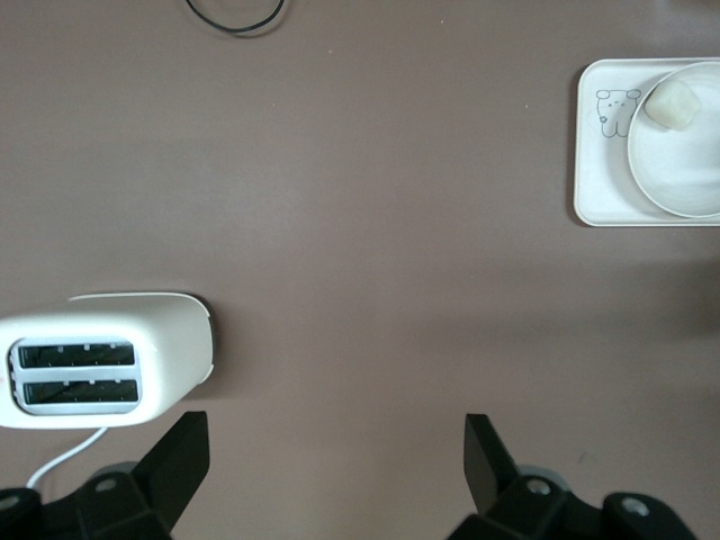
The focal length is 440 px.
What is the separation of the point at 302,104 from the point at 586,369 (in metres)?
0.554

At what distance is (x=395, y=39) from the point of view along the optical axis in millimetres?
590

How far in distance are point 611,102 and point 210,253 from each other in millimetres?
593

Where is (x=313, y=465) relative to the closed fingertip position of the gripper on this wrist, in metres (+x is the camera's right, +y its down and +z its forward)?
(-0.065, 0.223, 0.486)

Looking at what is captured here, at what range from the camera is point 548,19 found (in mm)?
585

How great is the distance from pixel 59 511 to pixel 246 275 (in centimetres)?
53.3

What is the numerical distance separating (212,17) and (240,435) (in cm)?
59.5

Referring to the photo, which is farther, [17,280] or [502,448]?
[17,280]

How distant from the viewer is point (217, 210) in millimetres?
615

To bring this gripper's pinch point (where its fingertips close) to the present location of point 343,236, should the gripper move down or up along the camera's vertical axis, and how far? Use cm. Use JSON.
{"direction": "up", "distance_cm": 11.6}

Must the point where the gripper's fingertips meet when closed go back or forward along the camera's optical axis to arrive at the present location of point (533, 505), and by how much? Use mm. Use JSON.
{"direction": "back", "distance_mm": 67}

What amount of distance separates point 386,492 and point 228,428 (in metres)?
0.255

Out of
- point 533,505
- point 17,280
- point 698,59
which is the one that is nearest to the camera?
point 533,505

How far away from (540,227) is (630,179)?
0.457 ft

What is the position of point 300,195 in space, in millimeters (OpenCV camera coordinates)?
(-88, -112, 612)

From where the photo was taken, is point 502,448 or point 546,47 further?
point 546,47

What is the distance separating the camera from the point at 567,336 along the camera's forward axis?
2.050ft

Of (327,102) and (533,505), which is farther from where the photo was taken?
(327,102)

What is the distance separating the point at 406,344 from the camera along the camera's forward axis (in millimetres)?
630

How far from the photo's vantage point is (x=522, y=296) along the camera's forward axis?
620 millimetres

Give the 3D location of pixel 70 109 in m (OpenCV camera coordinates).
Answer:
(-0.410, -0.231, 0.604)

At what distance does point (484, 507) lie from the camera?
4.64 inches

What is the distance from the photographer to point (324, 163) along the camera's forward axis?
1.991 feet

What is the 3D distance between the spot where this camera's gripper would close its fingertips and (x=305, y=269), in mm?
468

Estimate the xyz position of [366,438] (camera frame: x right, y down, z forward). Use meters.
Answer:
(0.004, 0.242, 0.645)

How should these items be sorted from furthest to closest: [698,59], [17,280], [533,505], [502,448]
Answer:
[17,280] > [698,59] > [502,448] > [533,505]

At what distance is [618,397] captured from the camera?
63.2cm
